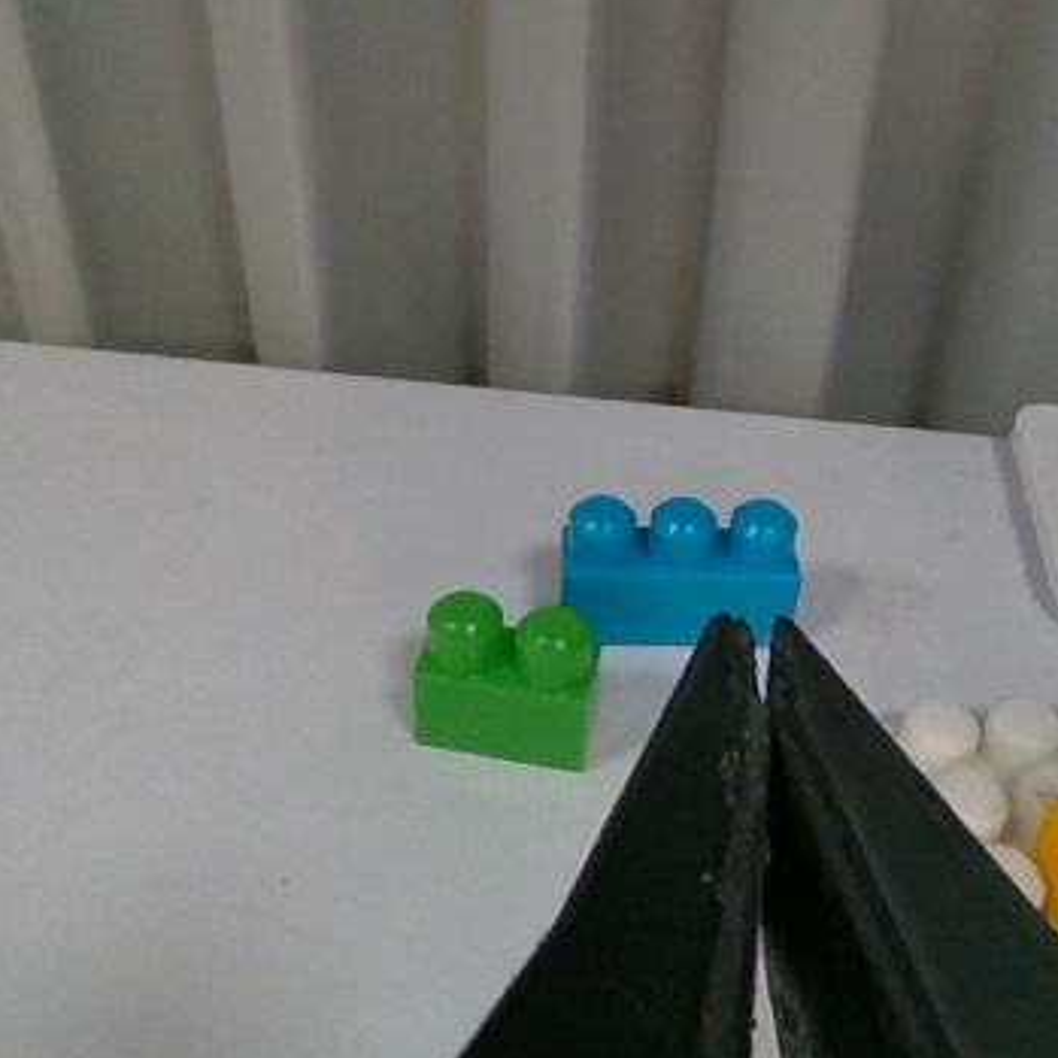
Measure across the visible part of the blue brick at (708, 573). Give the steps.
Physical size: about 9.6 cm
Opposite edges: (561, 568), (800, 577)
Size in pixels = sqrt((800 - 561)^2 + (577 - 568)^2) = 239 px
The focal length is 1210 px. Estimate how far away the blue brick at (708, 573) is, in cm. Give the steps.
Depth = focal length * physical size / size in pixels = 1210 * 9.6 / 239 = 48.6 cm
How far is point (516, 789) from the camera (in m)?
0.44
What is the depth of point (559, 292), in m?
0.67
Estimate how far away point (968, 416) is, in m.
0.71
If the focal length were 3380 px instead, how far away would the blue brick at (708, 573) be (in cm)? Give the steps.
Depth = focal length * physical size / size in pixels = 3380 * 9.6 / 239 = 135.8 cm
